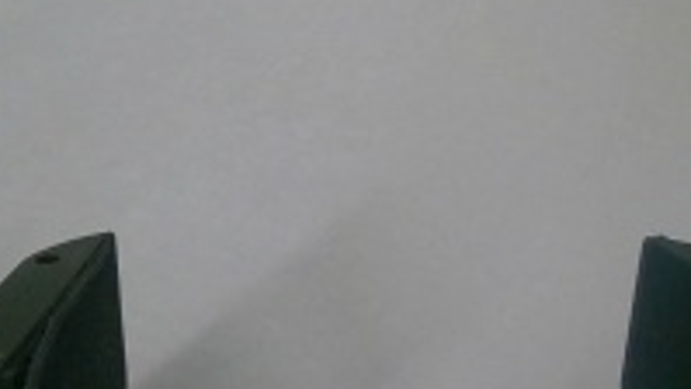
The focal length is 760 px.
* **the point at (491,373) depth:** 152mm
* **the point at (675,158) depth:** 199mm
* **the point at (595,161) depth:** 190mm
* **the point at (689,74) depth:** 217mm
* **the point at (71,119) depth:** 149mm
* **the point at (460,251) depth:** 164mm
